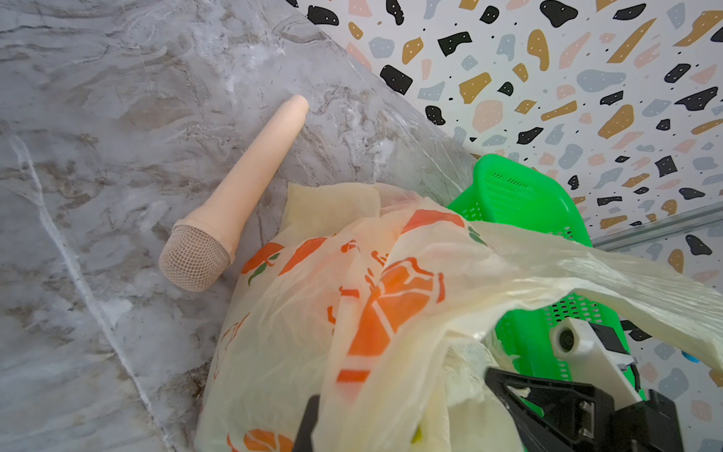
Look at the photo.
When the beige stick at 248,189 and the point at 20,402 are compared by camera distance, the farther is the beige stick at 248,189.
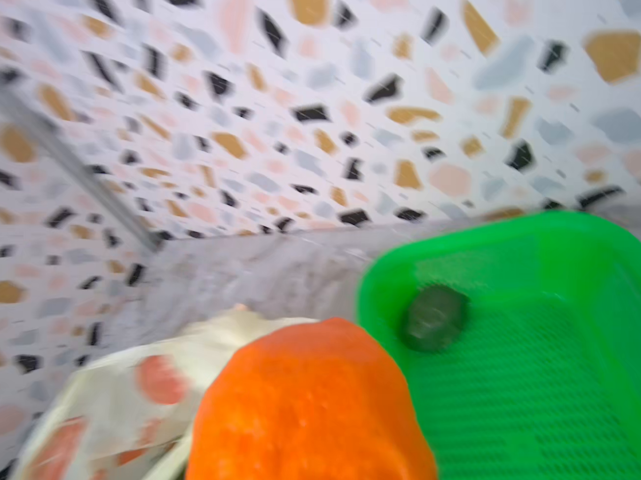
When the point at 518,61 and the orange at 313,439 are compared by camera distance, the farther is the point at 518,61.
